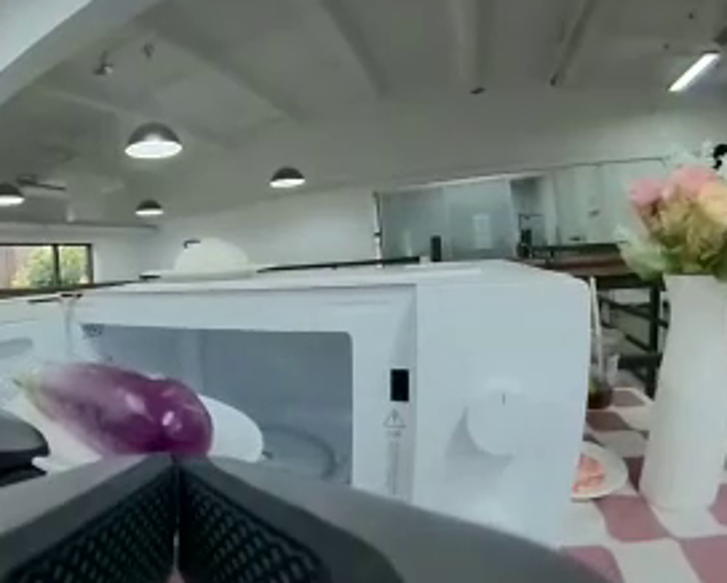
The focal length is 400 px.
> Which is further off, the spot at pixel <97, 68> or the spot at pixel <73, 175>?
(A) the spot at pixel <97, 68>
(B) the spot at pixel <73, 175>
(B)
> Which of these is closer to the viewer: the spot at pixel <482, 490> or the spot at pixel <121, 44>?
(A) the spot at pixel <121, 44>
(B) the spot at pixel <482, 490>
(B)
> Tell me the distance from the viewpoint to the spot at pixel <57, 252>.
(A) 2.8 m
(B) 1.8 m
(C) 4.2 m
(C)
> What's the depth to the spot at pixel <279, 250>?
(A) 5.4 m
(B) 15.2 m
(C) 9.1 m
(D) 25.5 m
(A)
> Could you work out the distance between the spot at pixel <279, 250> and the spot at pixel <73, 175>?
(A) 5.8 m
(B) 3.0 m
(B)
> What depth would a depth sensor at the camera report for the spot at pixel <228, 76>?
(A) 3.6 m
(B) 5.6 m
(A)
